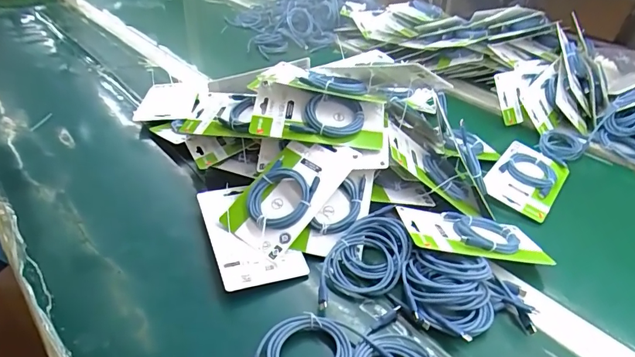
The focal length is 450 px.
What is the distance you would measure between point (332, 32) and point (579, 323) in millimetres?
1010

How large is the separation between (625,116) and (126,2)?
5.709 feet

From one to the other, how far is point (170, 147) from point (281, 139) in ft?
0.757

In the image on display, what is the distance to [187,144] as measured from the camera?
2.315 feet

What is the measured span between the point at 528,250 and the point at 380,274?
0.193 meters

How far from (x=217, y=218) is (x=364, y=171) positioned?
20.3 centimetres

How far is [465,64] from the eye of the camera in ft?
3.301

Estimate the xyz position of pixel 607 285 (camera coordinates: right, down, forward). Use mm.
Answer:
(359, 133, 550)

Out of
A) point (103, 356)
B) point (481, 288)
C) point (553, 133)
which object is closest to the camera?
point (103, 356)

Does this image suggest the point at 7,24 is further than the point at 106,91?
Yes

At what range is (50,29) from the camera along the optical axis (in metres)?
1.252

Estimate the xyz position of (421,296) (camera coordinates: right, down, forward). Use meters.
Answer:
(0.112, 0.127, 0.479)

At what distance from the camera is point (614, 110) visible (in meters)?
0.825

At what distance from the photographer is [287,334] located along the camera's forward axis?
0.451 meters

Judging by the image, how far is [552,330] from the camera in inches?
18.63

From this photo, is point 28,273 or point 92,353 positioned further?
point 28,273

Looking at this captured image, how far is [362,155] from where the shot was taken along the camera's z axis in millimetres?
588

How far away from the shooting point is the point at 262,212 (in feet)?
1.836

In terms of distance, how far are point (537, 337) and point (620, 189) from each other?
1.271 ft

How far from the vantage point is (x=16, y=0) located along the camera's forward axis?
138.4 cm

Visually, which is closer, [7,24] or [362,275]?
[362,275]

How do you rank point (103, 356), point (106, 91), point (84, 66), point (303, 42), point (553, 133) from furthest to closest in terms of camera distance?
point (303, 42)
point (84, 66)
point (106, 91)
point (553, 133)
point (103, 356)

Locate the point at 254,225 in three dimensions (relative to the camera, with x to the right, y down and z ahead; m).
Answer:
(-0.078, 0.058, 0.549)
